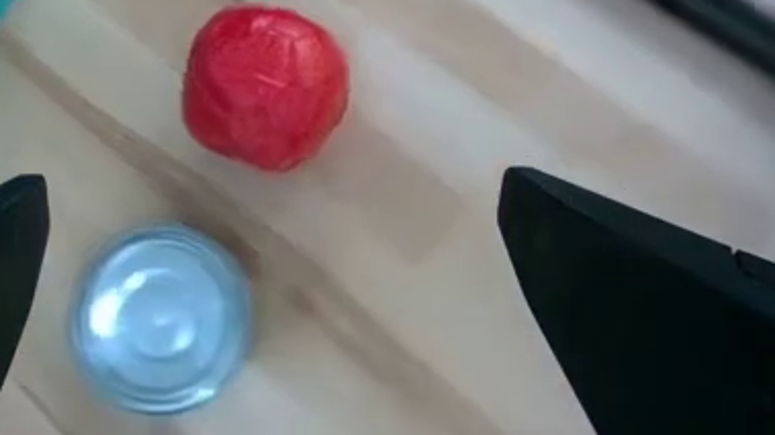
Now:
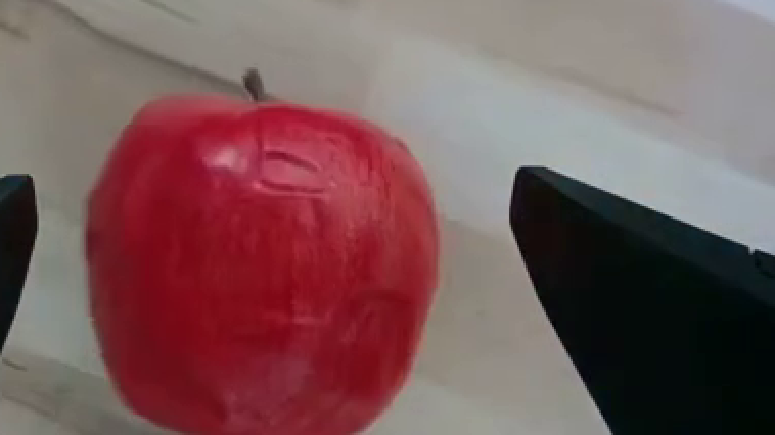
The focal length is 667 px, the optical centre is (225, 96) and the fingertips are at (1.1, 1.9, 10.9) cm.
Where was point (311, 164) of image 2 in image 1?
[295, 31]
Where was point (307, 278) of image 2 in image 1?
[280, 67]
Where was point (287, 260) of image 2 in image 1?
[273, 57]
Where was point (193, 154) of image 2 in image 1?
[247, 16]
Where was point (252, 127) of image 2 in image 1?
[274, 14]
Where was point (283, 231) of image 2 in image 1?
[275, 47]
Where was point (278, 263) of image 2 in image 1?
[269, 57]
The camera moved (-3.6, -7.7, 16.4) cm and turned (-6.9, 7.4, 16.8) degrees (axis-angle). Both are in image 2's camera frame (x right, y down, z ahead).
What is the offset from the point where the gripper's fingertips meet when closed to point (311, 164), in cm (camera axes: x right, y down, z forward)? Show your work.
Same point in image 1: (295, 31)
Lens distortion: small
Without the rotation = (295, 31) rotated by (6.9, -7.4, -16.8) degrees = (176, -55)
Parallax in y = -55 − 164 = -219 px
Pixels from centre = -55 − 96 = -151 px
Depth = (focal length × move down − pixels from centre × move ahead) / parallax = (667 × (-7.7) − (-151) × 16.4) / (-219) = (-5135.9 − (-2476.4)) / (-219) = -2659.5 / (-219) = 12.1 cm
Right of the camera = (x − centre x) × depth / focal length = (311 − 225) × 12.1 / 667 = 1.6 cm
Down from the camera = (y − centre y) × depth / focal length = (164 − 96) × 12.1 / 667 = 1.2 cm
From the fingertips = (right, down, depth) − fingertips = (1.6, 1.2, 12.1) − (1.1, 1.9, 10.9) = (0.5, -0.7, 1.2) cm
Between the fingers? maybe
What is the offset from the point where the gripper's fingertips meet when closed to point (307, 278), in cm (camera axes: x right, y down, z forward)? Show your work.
Same point in image 1: (280, 67)
Lens distortion: small
Without the rotation = (280, 67) rotated by (6.9, -7.4, -16.8) degrees = (172, -15)
Parallax in y = -15 − 278 = -293 px
Pixels from centre = -15 − 96 = -111 px
Depth = (focal length × move down − pixels from centre × move ahead) / parallax = (667 × (-7.7) − (-111) × 16.4) / (-293) = (-5135.9 − (-1820.4)) / (-293) = -3315.5 / (-293) = 11.3 cm
Right of the camera = (x − centre x) × depth / focal length = (307 − 225) × 11.3 / 667 = 1.4 cm
Down from the camera = (y − centre y) × depth / focal length = (278 − 96) × 11.3 / 667 = 3.1 cm
From the fingertips = (right, down, depth) − fingertips = (1.4, 3.1, 11.3) − (1.1, 1.9, 10.9) = (0.3, 1.2, 0.4) cm
Between the fingers? maybe
